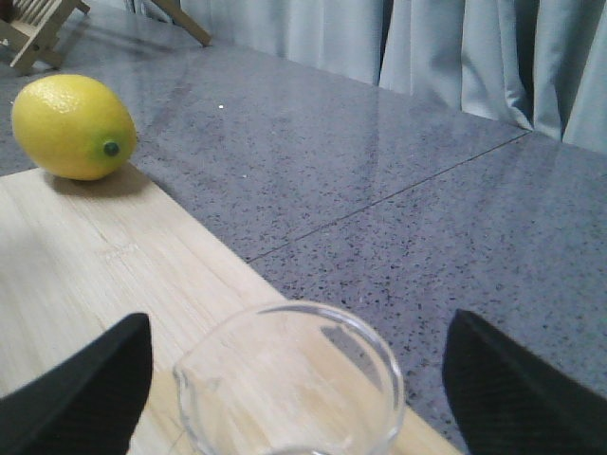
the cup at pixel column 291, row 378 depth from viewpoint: 179 mm.
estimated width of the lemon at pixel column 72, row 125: 71 mm.
